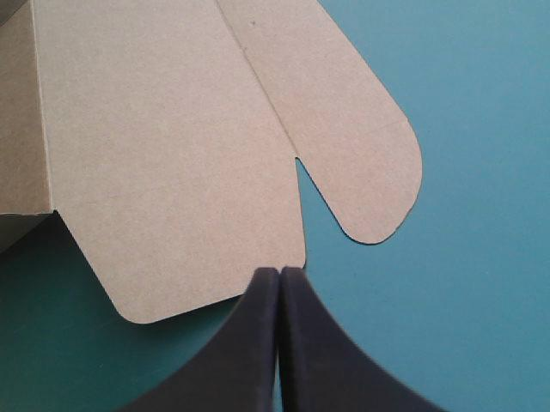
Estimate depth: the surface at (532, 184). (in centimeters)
31.7 centimeters
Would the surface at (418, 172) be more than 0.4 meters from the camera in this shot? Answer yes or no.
no
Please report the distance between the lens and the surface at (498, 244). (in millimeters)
293 millimeters
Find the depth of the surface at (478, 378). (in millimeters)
249 millimeters
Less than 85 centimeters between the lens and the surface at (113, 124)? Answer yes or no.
yes
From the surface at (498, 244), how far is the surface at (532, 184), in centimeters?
6.0 centimeters
